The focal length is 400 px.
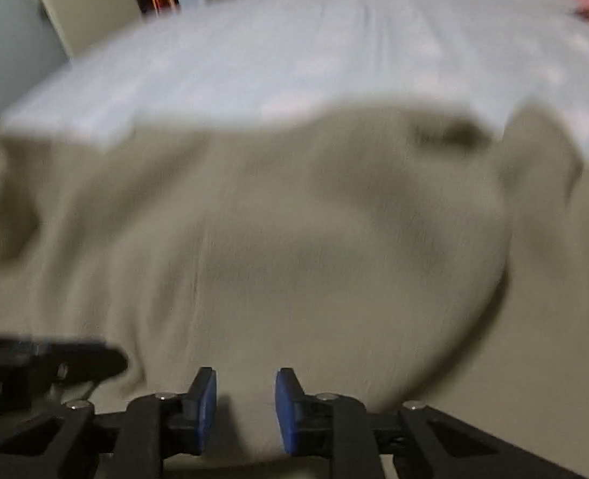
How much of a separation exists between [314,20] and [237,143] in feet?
2.047

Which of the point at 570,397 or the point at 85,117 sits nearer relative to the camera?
the point at 570,397

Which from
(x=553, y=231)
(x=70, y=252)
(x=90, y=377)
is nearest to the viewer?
(x=90, y=377)

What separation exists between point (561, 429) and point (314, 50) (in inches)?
23.76

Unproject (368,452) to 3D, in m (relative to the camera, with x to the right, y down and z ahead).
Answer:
(0.015, 0.040, 0.068)

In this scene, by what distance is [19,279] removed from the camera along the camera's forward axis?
0.936ft

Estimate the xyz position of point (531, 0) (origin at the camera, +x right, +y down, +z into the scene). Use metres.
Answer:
(0.667, -0.670, 0.821)

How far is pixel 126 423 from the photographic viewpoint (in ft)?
0.248

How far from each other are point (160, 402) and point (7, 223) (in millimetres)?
299

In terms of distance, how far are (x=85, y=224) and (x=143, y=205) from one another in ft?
0.153

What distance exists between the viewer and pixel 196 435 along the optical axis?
84 mm

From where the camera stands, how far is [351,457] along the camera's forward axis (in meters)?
0.066

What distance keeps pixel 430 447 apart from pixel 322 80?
502mm

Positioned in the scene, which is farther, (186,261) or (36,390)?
(186,261)

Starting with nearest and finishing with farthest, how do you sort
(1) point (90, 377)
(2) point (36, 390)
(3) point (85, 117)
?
(2) point (36, 390), (1) point (90, 377), (3) point (85, 117)

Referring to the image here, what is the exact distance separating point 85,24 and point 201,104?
1928 mm

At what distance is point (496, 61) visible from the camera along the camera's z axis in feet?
1.623

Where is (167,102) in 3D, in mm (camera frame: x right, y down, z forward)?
(-182, -207, 553)

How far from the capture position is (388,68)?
1.663ft

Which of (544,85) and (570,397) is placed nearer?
(570,397)

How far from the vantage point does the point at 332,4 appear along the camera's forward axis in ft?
2.812

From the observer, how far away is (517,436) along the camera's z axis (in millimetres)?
151

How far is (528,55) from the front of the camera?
0.512m
